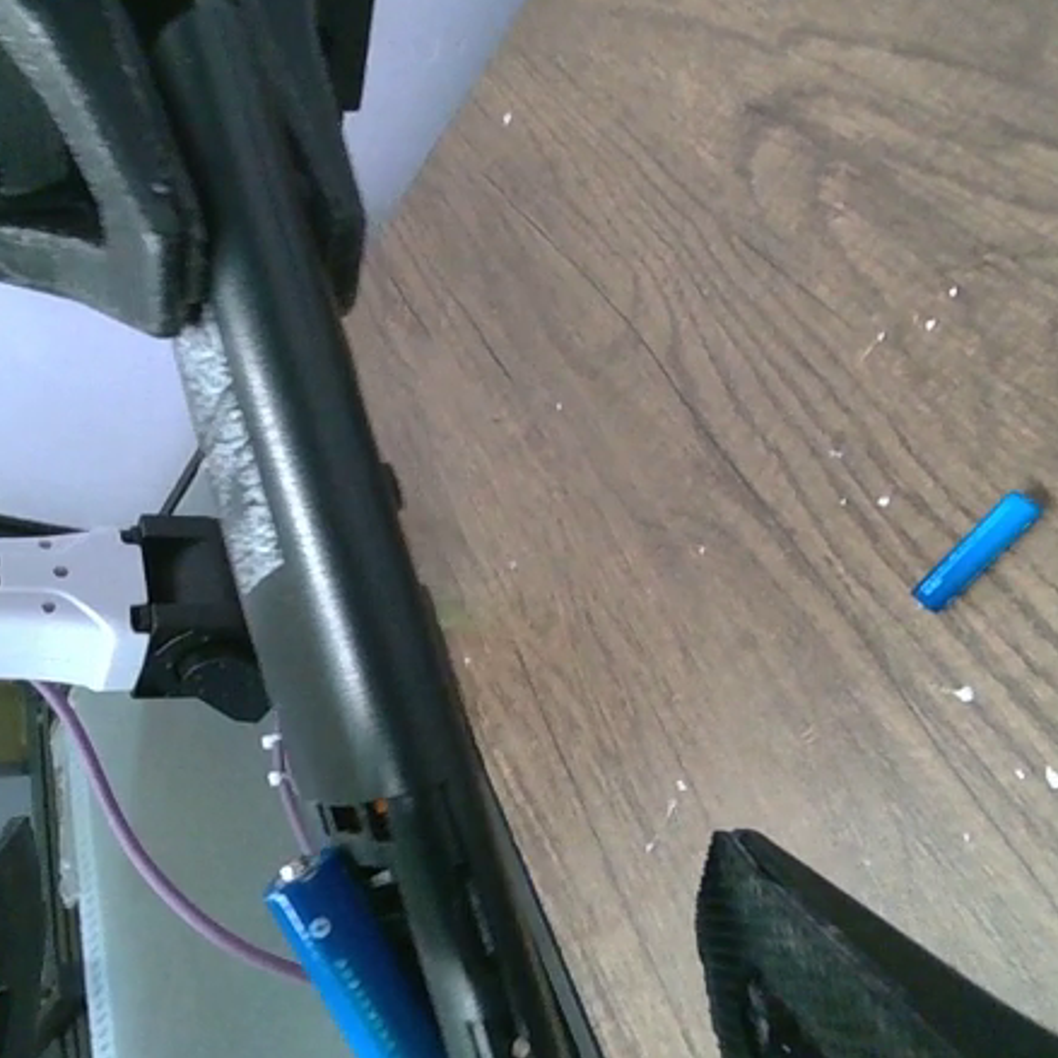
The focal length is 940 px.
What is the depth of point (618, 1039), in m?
0.365
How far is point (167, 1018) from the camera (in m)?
0.662
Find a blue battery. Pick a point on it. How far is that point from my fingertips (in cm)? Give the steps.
Where the fingertips would meet: at (408, 886), depth ≈ 9.5 cm
Blue battery: at (1015, 512), depth ≈ 27.8 cm
Forward = object depth - fingertip depth = 27.8 - 9.5 = 18.3 cm
Right of the fingertips ≈ 18.4 cm
Down from the fingertips ≈ -4.5 cm
Total distance = √(forward² + right² + down²) = √(18.3² + 18.4² + (-4.5)²) = 26.3 cm
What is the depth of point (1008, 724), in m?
0.276
